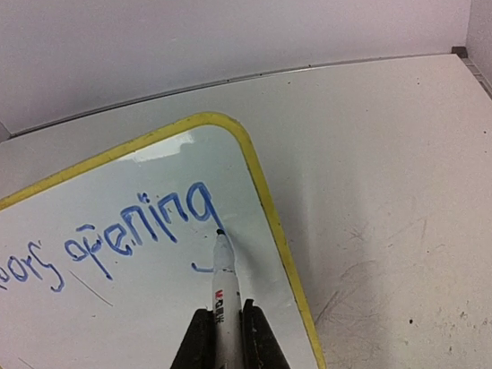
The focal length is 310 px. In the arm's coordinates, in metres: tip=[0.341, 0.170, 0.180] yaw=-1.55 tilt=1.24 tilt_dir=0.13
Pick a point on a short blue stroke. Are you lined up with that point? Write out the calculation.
Short blue stroke: at (204, 270)
Going straight down, the gripper lands at: (233, 323)
Gap right in the image ≈ -0.028 m
Gap up in the image ≈ 0.043 m
Image right, in the arm's axes = (cos(yaw), sin(yaw)) = (cos(-1.55), sin(-1.55)) = (0.021, -1.000)
Image up, in the arm's axes = (-sin(yaw), cos(yaw)) = (1.000, 0.021)
Move = gap right * image right + gap up * image up = -0.028 * (0.021, -1.000) + 0.043 * (1.000, 0.021) = (0.042, 0.029) m
Goal = tip + move = (0.341, 0.170) + (0.042, 0.029) = (0.383, 0.199) m
Distance to move = sqrt(0.042^2 + 0.029^2) = 0.051 m
Lined up (within 0.02 m)? 0.051 >= 0.02, so no
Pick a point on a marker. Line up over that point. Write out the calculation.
Marker: at (226, 278)
Going straight down, the gripper lands at: (233, 323)
Gap right in the image ≈ -0.003 m
Gap up in the image ≈ 0.017 m
Image right, in the arm's axes = (cos(yaw), sin(yaw)) = (cos(-1.55), sin(-1.55)) = (0.021, -1.000)
Image up, in the arm's axes = (-sin(yaw), cos(yaw)) = (1.000, 0.021)
Move = gap right * image right + gap up * image up = -0.003 * (0.021, -1.000) + 0.017 * (1.000, 0.021) = (0.017, 0.003) m
Goal = tip + move = (0.341, 0.170) + (0.017, 0.003) = (0.358, 0.173) m
Distance to move = sqrt(0.017^2 + 0.003^2) = 0.017 m
Lined up before the move (within 0.02 m)? 0.017 < 0.02, so yes
